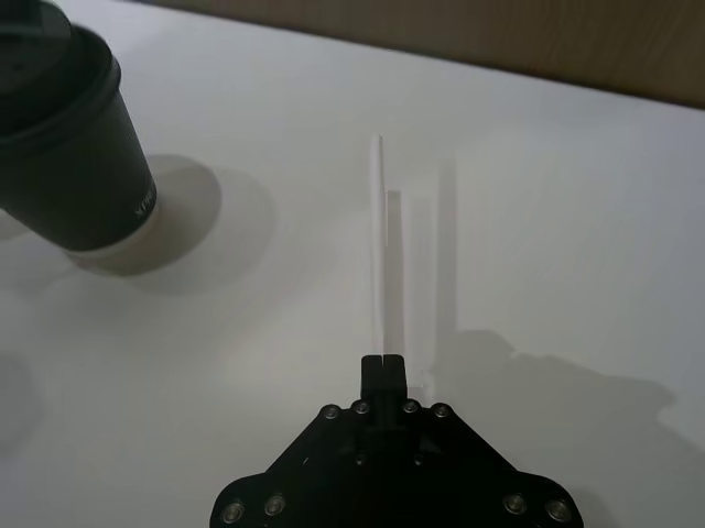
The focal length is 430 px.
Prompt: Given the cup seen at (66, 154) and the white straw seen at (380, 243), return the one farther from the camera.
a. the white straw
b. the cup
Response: a.

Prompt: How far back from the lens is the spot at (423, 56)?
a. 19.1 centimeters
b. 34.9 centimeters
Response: b.

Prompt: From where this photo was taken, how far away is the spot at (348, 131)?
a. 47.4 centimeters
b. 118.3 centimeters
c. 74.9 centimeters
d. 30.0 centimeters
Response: d.

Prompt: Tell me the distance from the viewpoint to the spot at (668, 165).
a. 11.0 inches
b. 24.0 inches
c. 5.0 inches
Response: a.

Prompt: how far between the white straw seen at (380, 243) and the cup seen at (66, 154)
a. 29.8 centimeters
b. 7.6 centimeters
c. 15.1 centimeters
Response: c.

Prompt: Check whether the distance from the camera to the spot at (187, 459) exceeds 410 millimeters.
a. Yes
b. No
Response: b.

